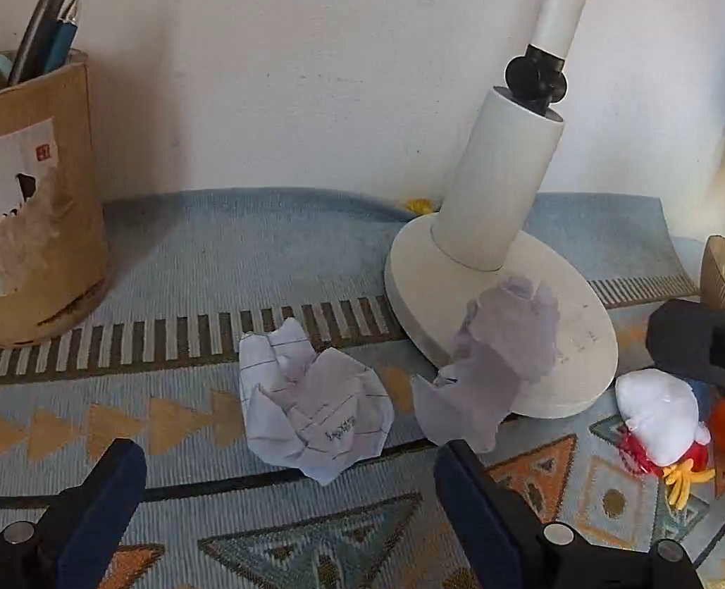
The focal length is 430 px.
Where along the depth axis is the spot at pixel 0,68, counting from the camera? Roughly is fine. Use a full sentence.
Along the camera's viewing axis, the spot at pixel 0,68 is 0.11 m out.
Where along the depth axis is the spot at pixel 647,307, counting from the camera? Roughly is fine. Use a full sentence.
Along the camera's viewing axis, the spot at pixel 647,307 is 0.32 m out.
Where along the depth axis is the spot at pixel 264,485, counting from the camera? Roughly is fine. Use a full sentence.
Along the camera's viewing axis, the spot at pixel 264,485 is 0.15 m out.
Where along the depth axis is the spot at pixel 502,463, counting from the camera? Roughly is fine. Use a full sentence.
Along the camera's viewing axis, the spot at pixel 502,463 is 0.18 m out.
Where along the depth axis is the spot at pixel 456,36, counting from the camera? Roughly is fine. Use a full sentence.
Along the camera's viewing axis, the spot at pixel 456,36 is 0.23 m out.
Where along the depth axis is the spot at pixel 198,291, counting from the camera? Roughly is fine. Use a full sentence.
Along the camera's viewing axis, the spot at pixel 198,291 is 0.21 m out.
